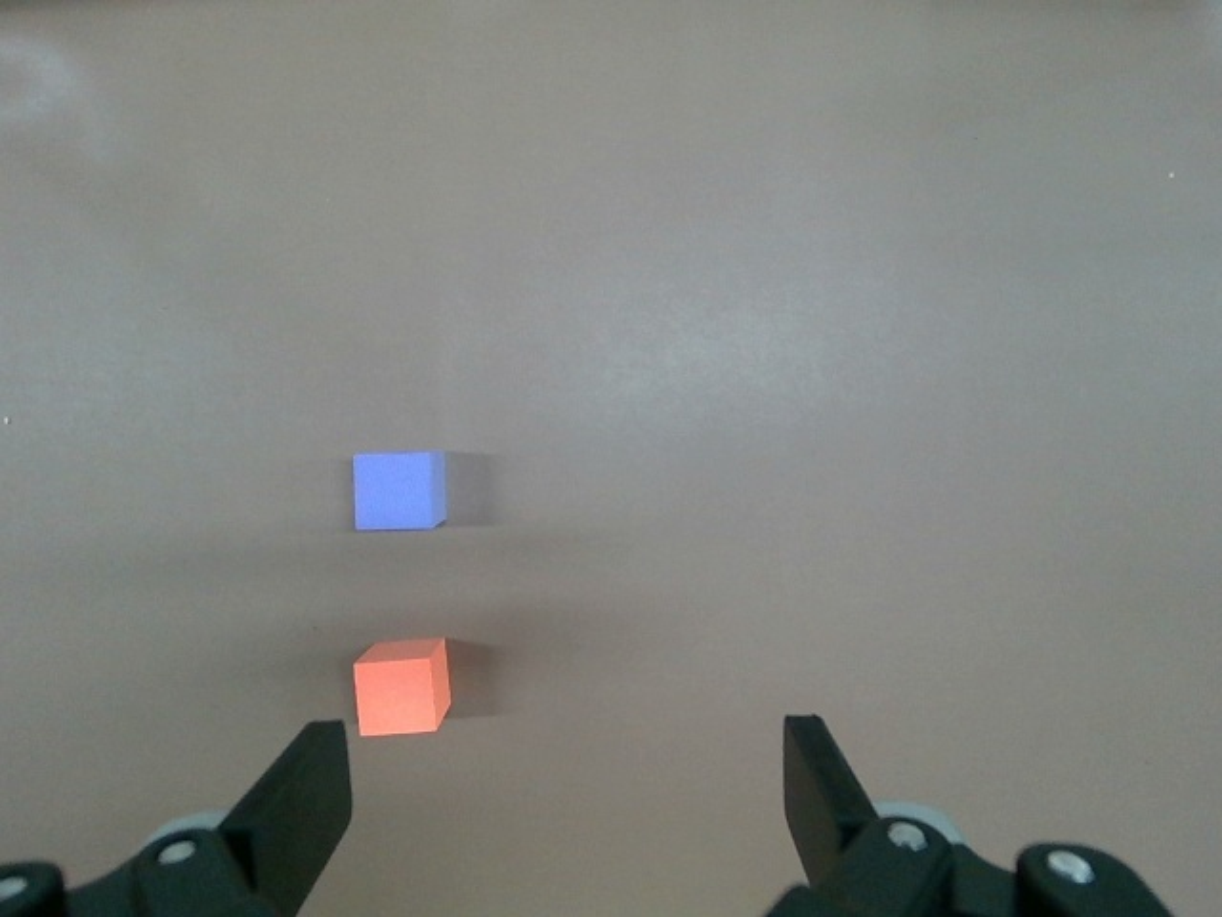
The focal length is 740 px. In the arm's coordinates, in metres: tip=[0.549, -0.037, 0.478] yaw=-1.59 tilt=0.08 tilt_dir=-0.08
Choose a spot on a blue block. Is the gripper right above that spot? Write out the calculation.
Blue block: at (396, 486)
Where the gripper would land: (596, 508)
Offset right in the image: about -0.156 m
Offset up in the image: about 0.026 m
Image right, in the arm's axes = (cos(yaw), sin(yaw)) = (cos(-1.59), sin(-1.59)) = (-0.019, -1.000)
Image up, in the arm's axes = (-sin(yaw), cos(yaw)) = (1.000, -0.019)
Move = offset right * image right + offset up * image up = -0.156 * (-0.019, -1.000) + 0.026 * (1.000, -0.019) = (0.029, 0.156) m
New position = tip + move = (0.549, -0.037) + (0.029, 0.156) = (0.578, 0.119) m
Length of the move = sqrt(0.029^2 + 0.156^2) = 0.159 m
Lined up (within 0.02 m)? 0.159 >= 0.02, so no
